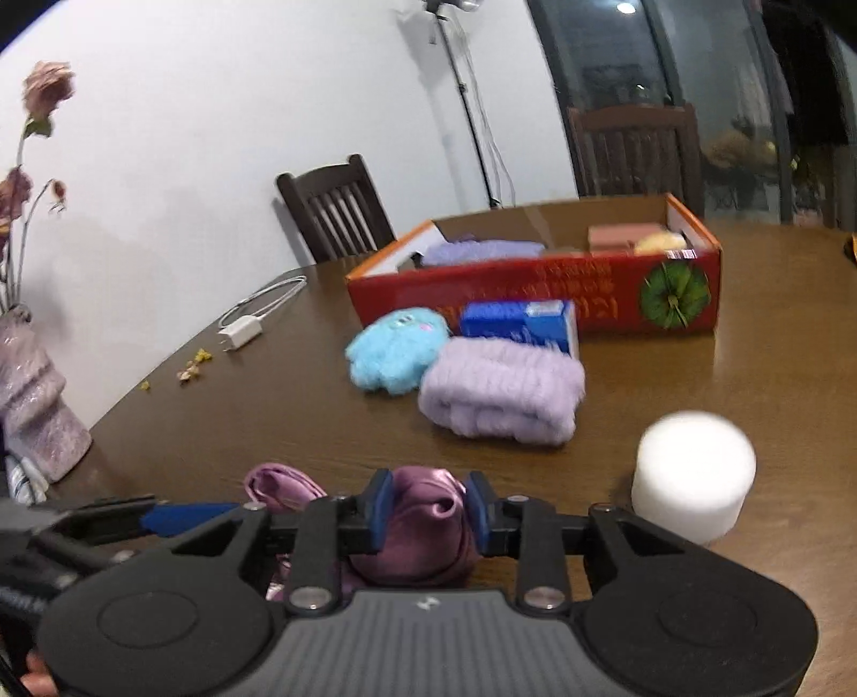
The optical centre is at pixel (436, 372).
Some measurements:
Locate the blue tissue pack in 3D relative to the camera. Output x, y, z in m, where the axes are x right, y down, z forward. (0.073, -0.041, 0.240)
